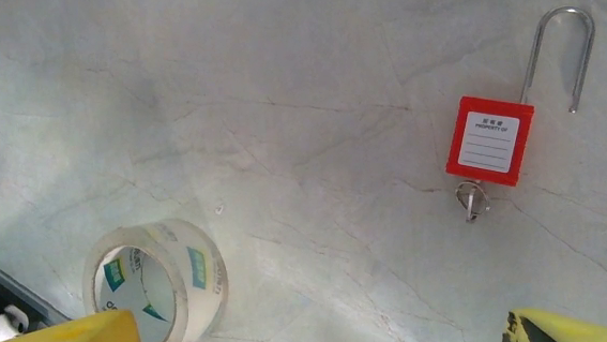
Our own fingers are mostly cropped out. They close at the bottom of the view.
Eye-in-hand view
the tape roll at pixel (x=157, y=284) left-right relation to gripper = left
the red padlock at pixel (x=490, y=139) lateral offset from jaws (cm; count right as positive) = +9.6
the tape roll at pixel (x=157, y=284) depth along approach from the gripper tips (cm) = 20.4
